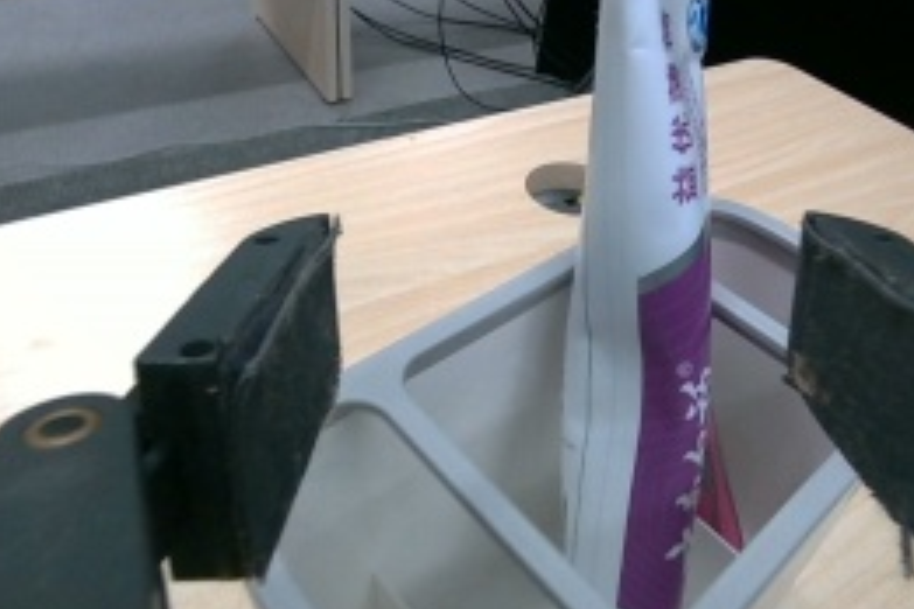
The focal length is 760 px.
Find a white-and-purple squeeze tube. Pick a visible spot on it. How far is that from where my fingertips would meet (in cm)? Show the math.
Where the fingertips would meet: at (572, 261), depth ≈ 11.4 cm
White-and-purple squeeze tube: at (649, 264), depth ≈ 15.4 cm
Forward = object depth - fingertip depth = 15.4 - 11.4 = 4.0 cm
Right of the fingertips ≈ 1.9 cm
Down from the fingertips ≈ 0.3 cm
Straight-line distance = √(forward² + right² + down²) = √(4.0² + 1.9² + 0.3²) = 4.4 cm
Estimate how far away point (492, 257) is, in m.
0.358
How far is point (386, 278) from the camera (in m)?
0.339
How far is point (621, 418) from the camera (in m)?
0.170
